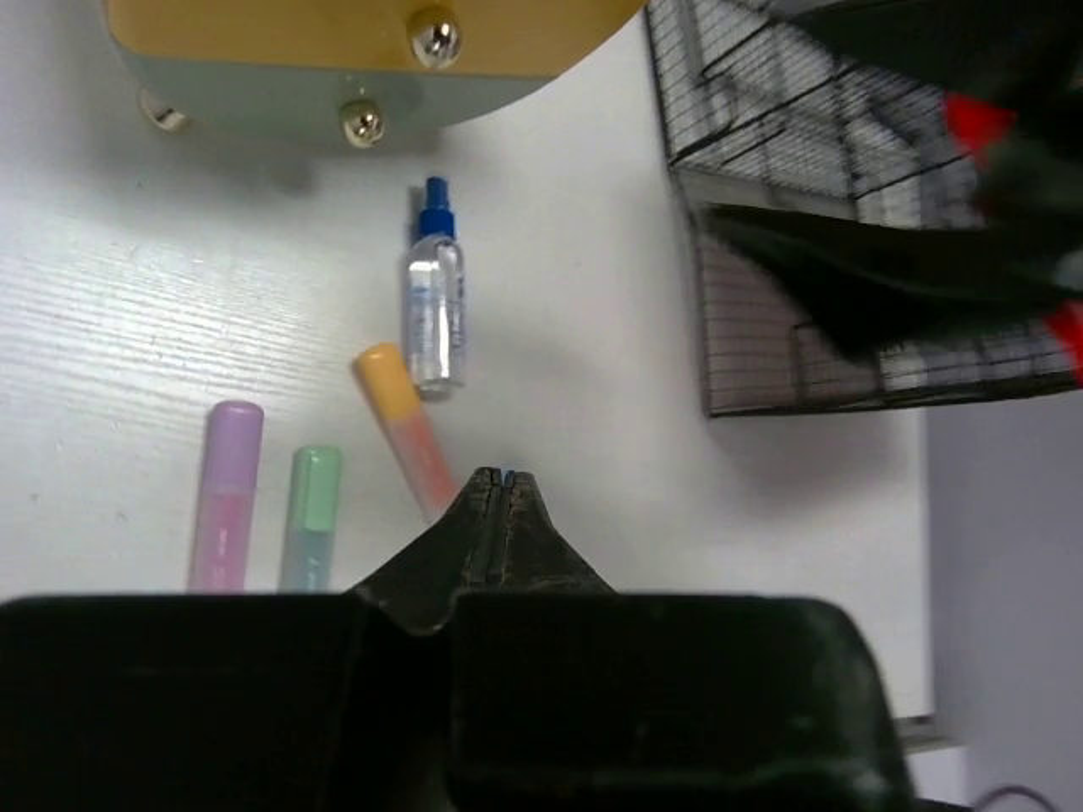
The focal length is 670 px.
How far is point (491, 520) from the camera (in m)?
0.110
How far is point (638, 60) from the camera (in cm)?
54.6
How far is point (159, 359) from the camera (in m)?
0.323
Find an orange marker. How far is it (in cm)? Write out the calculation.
Pixel: (403, 425)
Endpoints: (386, 440), (428, 421)
Size in pixels = √((428 - 386)² + (440 - 421)²) = 46 px
Physical size ≈ 2.6 cm
Depth = focal length × physical size / size in pixels = 670 × 2.6 / 46 = 37.9 cm
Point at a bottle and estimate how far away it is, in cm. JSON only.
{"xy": [435, 308], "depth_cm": 39.0}
